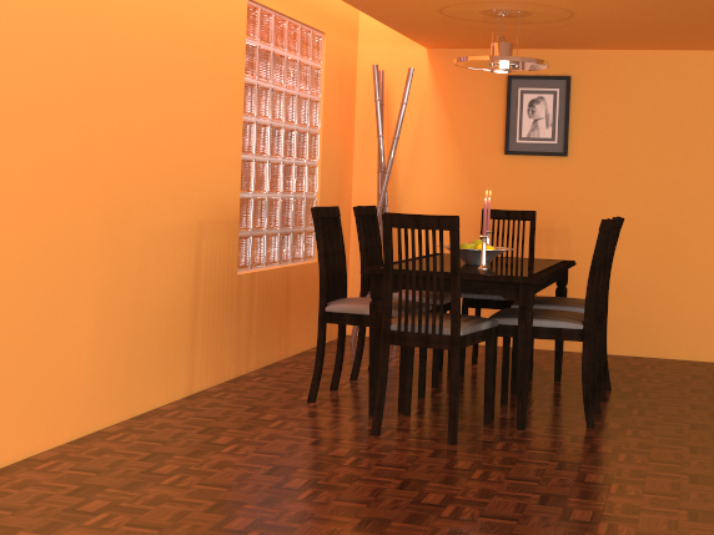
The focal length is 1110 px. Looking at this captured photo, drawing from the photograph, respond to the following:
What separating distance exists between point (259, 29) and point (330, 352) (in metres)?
1.79

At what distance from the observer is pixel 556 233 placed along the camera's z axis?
6.25 meters

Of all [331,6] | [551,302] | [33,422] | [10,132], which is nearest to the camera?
[10,132]

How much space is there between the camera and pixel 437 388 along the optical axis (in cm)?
497

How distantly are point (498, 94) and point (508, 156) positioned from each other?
0.36 meters

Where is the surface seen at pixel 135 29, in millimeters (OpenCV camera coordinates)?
(-799, -861, 3999)

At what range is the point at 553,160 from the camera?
623 centimetres

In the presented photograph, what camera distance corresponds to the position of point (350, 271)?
21.7ft

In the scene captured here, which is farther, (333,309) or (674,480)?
(333,309)

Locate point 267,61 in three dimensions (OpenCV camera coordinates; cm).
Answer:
(-42, -98, 525)

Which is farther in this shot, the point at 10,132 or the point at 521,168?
the point at 521,168

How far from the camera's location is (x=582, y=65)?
6.15 m

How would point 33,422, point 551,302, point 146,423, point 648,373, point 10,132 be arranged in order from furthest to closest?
point 648,373, point 551,302, point 146,423, point 33,422, point 10,132

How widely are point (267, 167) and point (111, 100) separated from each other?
4.96 feet

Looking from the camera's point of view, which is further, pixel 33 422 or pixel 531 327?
pixel 531 327

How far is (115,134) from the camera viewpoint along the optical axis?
3.92 m

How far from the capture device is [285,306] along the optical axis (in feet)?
18.5

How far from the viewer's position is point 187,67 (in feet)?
14.5

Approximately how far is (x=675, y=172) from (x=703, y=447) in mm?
2430

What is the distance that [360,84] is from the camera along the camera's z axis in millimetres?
6539

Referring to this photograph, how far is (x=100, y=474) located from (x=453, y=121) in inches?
142

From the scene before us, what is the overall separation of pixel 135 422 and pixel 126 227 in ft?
2.33

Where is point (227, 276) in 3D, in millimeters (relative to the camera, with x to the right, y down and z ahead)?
(-568, 36, 4928)
